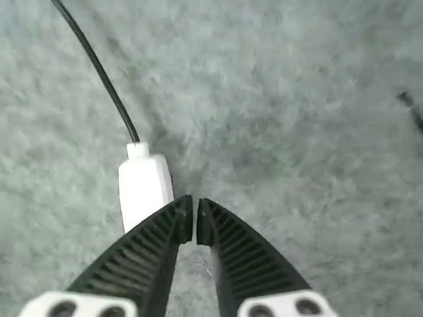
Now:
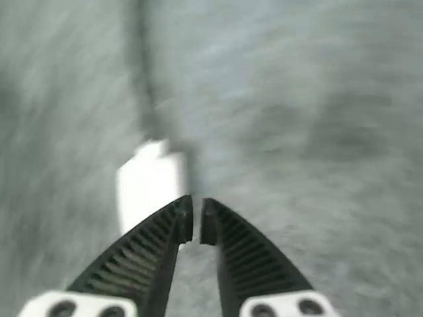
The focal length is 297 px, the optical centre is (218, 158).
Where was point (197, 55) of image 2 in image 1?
[74, 87]
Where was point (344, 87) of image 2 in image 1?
[224, 110]
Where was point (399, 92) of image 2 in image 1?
[278, 112]
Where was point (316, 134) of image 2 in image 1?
[205, 158]
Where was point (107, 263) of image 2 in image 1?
on the gripper
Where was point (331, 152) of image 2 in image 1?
[221, 174]
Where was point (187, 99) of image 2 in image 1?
[70, 131]
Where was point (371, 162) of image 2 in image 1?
[262, 181]
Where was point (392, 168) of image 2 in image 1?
[283, 186]
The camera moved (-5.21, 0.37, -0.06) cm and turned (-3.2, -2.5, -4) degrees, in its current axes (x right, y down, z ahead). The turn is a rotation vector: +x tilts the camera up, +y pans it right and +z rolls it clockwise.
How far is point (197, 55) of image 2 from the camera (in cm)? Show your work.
Same point in image 1: (74, 87)
Lens distortion: small
With the camera's turn undone = (74, 87) rotated by (3.2, 2.5, 4) degrees = (93, 61)
Parallax in x = 93 - 197 = -104 px
Pixels from centre = 93 - 218 = -125 px
Depth = (focal length * move right - pixels from centre * move ahead) / parallax = (297 * (-5.21) - (-125) * (-0.06)) / (-104) = (-1547.37 - 7.5) / (-104) = -1554.87 / (-104) = 15.0 cm
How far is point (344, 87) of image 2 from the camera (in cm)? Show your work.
Same point in image 1: (224, 110)
Lens distortion: small
With the camera's turn undone = (224, 110) rotated by (3.2, 2.5, 4) degrees = (241, 94)
Parallax in x = 241 - 344 = -103 px
Pixels from centre = 241 - 218 = 23 px
Depth = (focal length * move right - pixels from centre * move ahead) / parallax = (297 * (-5.21) - 23 * (-0.06)) / (-103) = (-1547.37 - (-1.38)) / (-103) = -1545.99 / (-103) = 15.0 cm
